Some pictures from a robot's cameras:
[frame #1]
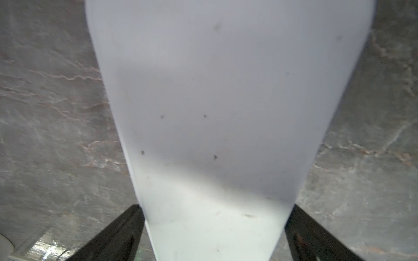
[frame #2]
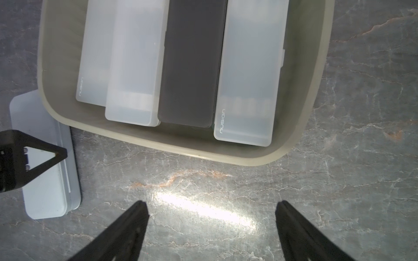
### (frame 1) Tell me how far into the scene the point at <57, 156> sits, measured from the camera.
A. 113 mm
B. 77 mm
A. 113 mm

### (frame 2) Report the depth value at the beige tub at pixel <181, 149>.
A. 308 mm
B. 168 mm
B. 168 mm

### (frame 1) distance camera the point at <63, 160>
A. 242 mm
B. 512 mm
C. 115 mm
C. 115 mm

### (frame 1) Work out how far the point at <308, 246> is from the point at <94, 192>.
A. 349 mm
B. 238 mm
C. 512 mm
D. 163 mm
D. 163 mm

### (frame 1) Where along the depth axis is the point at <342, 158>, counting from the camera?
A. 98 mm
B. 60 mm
A. 98 mm

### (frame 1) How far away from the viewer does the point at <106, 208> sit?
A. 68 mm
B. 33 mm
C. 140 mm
C. 140 mm

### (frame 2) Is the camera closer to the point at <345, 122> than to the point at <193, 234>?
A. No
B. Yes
B. Yes

